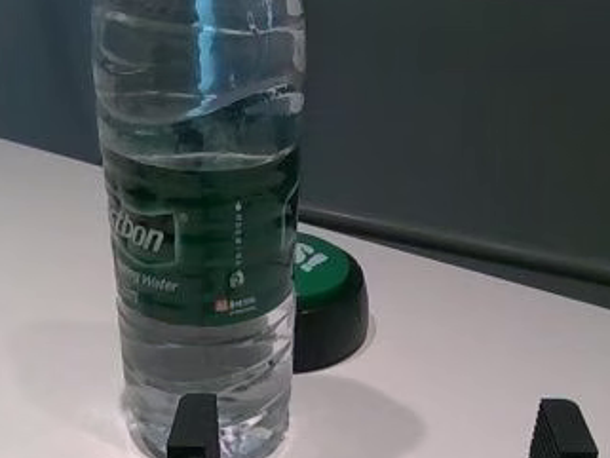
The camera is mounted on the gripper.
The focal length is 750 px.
[request] The spot at (352,308) further away than the spot at (572,4)? Yes or no?
[reply] No
[request] I want to know how far the spot at (572,4) is from the spot at (122,265). Answer in mm.
[reply] 533
[request] From where this photo was taken, how far away is the spot at (337,441) in mm?
[reply] 283
[request] i need the depth for the spot at (151,394)
Answer in mm.
[reply] 247
[request] distance camera the spot at (246,434)
Answer in mm.
[reply] 259
[request] What's the depth to the spot at (122,265) in mm?
[reply] 233
[request] Estimate the real-world distance between the spot at (337,441) and the spot at (409,204). Answer in mm.
[reply] 506
